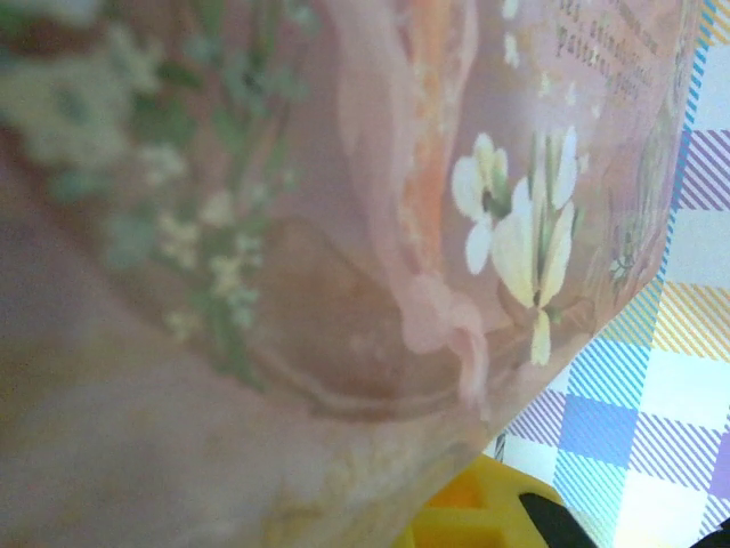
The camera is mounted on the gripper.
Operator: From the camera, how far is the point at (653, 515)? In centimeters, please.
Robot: 59.6cm
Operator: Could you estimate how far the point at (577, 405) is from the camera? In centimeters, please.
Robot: 62.2cm
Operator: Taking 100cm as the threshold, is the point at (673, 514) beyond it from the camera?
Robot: No
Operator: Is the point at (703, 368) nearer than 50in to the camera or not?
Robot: Yes
